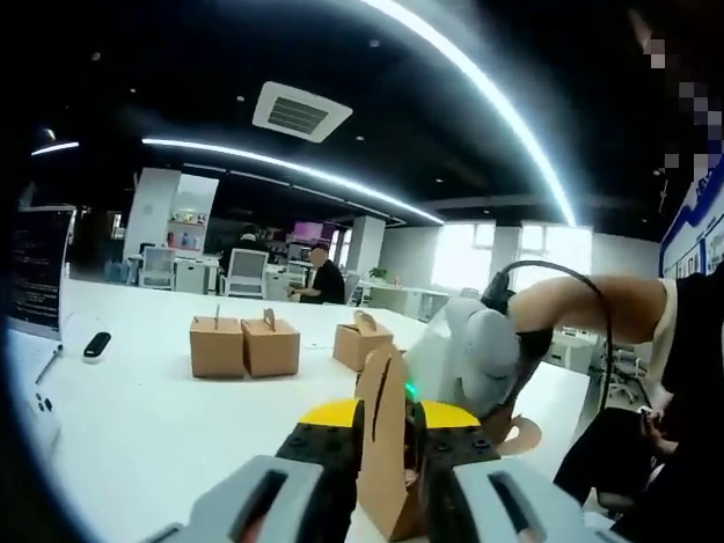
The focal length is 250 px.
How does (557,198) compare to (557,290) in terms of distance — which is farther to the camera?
(557,198)

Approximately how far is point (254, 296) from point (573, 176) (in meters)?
4.222

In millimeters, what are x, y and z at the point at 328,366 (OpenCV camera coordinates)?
(-75, 203, 497)

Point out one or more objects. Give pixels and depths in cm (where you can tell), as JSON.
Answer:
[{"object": "brown paper box", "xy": [386, 483]}, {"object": "white table", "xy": [145, 431]}, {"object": "person", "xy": [324, 279], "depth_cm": 262.9}, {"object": "laptop", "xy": [41, 270]}]

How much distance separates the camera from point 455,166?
297.9 cm

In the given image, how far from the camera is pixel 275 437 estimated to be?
0.239m

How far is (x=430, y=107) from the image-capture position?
6.185 ft

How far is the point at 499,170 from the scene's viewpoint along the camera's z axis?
2.743 m

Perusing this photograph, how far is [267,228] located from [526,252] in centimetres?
552.0

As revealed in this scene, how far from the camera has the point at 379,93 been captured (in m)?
1.802

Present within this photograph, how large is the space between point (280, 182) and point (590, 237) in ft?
20.426

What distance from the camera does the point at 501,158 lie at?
7.958 feet

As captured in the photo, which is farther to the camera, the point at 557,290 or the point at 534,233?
the point at 534,233

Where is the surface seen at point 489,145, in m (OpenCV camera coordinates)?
(1.402, -1.479, 2.252)

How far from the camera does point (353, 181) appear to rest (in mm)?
4207

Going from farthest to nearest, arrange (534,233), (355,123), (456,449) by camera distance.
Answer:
(534,233), (355,123), (456,449)

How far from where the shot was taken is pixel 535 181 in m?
2.669

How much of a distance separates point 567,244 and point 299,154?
4.930 metres
